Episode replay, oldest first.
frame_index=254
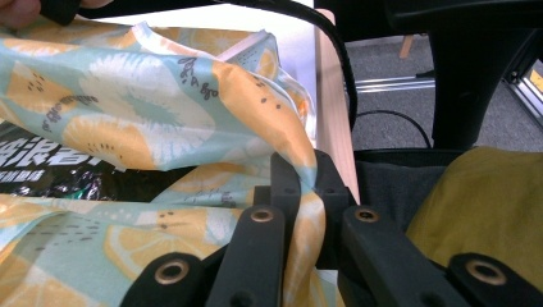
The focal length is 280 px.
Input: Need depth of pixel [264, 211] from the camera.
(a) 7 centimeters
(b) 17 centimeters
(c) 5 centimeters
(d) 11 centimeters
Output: a
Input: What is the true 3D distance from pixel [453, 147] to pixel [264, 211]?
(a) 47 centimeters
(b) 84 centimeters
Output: a
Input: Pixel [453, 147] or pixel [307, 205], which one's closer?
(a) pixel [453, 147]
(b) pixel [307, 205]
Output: b
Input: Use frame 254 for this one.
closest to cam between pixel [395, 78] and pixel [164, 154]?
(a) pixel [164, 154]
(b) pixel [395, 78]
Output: a
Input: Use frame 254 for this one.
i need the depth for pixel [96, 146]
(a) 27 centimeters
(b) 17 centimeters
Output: b
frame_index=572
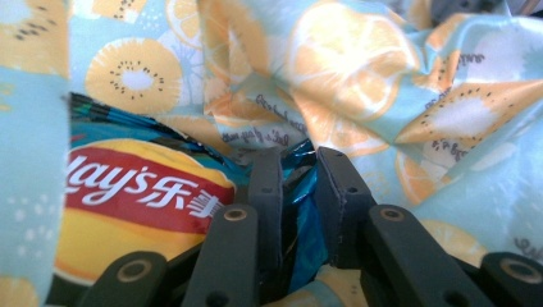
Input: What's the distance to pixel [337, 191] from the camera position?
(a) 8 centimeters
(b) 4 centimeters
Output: a
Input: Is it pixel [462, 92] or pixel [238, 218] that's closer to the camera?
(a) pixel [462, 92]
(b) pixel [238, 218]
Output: b
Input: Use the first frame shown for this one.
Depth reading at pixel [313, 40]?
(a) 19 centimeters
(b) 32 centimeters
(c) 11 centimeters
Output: b
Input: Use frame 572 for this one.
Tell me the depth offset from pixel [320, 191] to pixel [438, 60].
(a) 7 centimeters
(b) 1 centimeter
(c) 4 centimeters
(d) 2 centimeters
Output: c
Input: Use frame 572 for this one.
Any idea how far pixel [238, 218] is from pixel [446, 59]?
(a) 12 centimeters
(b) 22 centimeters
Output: a
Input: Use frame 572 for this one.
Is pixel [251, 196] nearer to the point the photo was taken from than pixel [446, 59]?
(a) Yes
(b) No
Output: a
